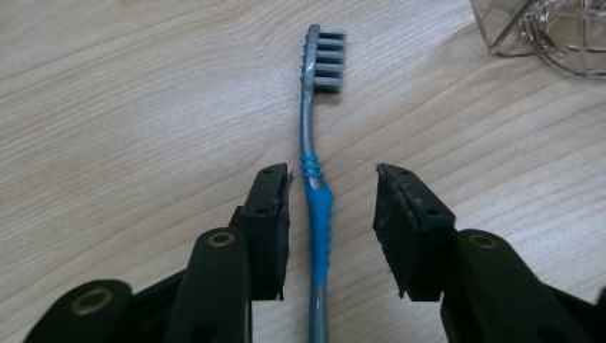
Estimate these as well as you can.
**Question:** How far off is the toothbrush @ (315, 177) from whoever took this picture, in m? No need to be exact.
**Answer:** 0.11 meters

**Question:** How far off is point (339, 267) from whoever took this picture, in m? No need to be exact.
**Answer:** 0.13 meters

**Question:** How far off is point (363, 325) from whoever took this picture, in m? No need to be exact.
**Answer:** 0.13 meters

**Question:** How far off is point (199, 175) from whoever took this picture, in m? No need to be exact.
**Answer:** 0.14 meters

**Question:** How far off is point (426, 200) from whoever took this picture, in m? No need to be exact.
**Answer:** 0.08 meters

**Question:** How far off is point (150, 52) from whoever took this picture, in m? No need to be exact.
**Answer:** 0.14 meters

